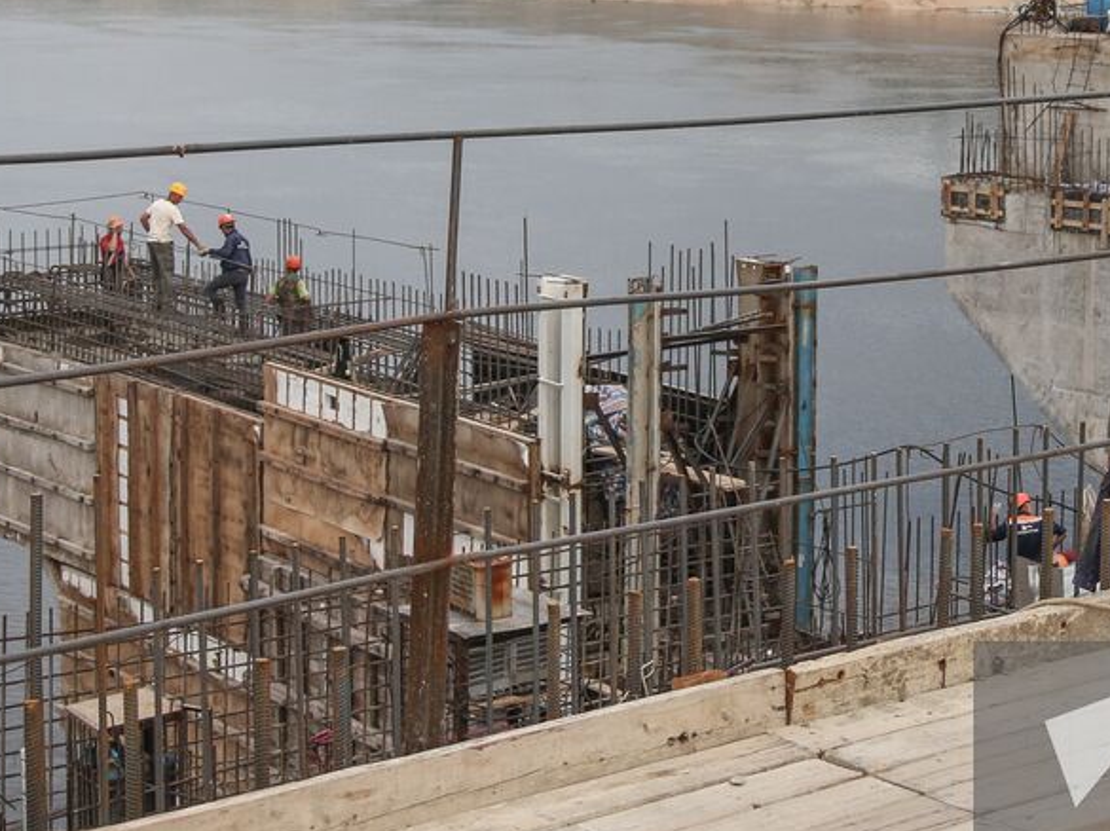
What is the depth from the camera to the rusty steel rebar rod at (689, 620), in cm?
610.9
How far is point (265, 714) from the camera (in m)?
5.188
